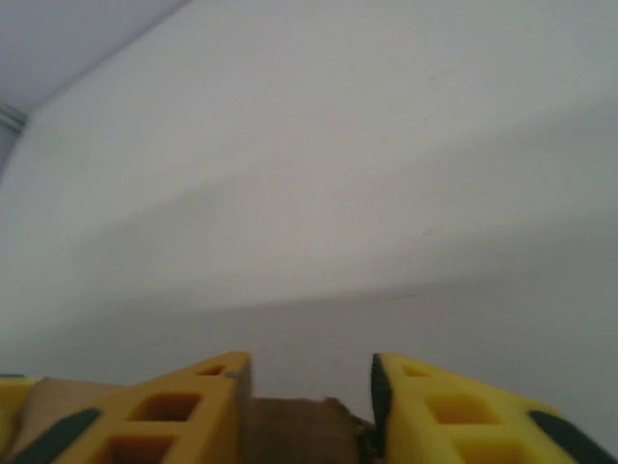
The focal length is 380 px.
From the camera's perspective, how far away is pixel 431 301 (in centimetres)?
19.0

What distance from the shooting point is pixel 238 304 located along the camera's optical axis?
0.254 m

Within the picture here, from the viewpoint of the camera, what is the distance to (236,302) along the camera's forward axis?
0.257 metres

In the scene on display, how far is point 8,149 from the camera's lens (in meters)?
0.733

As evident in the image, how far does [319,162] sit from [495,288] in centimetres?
14.7

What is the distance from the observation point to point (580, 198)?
174 millimetres

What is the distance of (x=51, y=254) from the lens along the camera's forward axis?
43.6cm

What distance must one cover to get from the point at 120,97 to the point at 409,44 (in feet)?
1.440

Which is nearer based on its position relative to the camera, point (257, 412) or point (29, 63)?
point (257, 412)

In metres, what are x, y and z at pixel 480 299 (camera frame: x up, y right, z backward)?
(-0.032, 0.080, -0.178)

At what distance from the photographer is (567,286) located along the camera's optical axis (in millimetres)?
162

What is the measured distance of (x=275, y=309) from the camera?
0.237 metres

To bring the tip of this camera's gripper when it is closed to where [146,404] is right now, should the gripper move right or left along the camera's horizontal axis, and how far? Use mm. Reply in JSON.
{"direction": "left", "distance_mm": 32}

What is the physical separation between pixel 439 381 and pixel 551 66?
0.700 feet

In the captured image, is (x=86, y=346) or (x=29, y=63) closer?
(x=86, y=346)

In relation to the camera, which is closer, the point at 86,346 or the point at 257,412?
the point at 257,412

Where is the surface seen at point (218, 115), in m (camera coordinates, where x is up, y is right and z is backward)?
(0.115, -0.092, -0.374)

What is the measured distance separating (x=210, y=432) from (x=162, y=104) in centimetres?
46.3

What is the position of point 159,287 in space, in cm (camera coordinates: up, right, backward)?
(-4.5, -12.3, -30.6)

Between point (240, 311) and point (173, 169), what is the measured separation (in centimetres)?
19.2

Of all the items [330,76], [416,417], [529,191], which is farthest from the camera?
[330,76]

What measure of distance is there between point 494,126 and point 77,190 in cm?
47.9

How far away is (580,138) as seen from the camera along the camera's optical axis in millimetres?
185

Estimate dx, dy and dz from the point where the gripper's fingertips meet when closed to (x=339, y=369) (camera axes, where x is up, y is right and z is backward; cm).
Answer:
(-3.7, 1.4, -10.5)

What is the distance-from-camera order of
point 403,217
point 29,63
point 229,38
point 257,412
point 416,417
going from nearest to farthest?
point 416,417 → point 257,412 → point 403,217 → point 229,38 → point 29,63

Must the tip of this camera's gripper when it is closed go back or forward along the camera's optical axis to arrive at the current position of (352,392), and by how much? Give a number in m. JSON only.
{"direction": "forward", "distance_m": 0.097}

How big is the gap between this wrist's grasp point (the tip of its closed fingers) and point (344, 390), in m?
0.111
